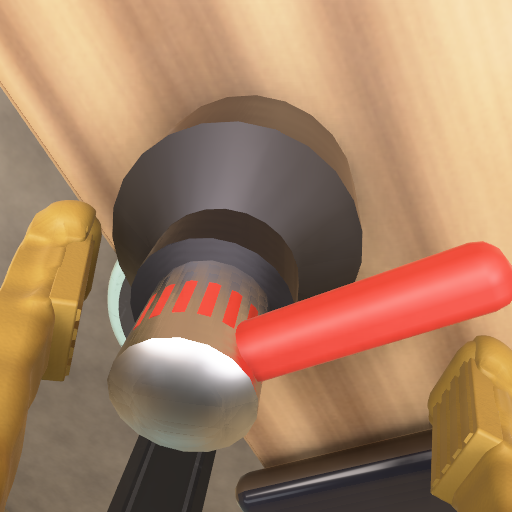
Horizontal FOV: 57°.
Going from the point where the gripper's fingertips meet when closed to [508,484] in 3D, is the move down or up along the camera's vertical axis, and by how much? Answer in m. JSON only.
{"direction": "down", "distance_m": 0.028}

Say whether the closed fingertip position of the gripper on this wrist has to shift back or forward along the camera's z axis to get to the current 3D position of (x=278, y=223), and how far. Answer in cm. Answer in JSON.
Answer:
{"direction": "back", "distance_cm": 2.7}

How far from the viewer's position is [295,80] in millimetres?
139

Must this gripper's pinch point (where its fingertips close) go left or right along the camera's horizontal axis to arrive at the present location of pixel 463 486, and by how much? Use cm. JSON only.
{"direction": "right", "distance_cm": 4.0}

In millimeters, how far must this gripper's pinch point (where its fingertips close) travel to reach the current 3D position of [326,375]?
68

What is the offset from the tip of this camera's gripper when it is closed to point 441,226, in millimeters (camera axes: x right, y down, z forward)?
(55, -25, 20)

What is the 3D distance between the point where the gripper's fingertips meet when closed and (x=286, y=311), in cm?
5.7

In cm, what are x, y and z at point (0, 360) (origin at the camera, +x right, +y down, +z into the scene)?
(-4.2, 1.7, 7.8)

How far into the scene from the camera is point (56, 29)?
0.140 m

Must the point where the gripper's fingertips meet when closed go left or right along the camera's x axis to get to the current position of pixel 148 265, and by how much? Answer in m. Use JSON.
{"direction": "left", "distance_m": 0.028}

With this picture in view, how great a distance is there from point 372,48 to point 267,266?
77mm

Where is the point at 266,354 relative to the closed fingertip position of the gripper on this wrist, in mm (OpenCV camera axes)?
(-4, 0, -59)

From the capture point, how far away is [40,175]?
3.238 ft

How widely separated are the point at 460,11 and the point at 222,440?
0.122m

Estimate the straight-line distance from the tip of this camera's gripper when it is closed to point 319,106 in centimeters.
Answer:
6.2

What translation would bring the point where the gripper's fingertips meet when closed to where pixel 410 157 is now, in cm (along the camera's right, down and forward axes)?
(4.2, -4.6, 1.1)

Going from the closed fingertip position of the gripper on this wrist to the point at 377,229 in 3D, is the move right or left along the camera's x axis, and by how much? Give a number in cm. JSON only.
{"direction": "right", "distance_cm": 3.5}

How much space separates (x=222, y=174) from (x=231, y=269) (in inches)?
1.02

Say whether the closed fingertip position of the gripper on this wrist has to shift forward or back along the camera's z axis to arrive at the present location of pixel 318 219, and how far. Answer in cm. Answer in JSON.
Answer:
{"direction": "back", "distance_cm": 2.2}

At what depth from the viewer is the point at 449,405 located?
123 mm
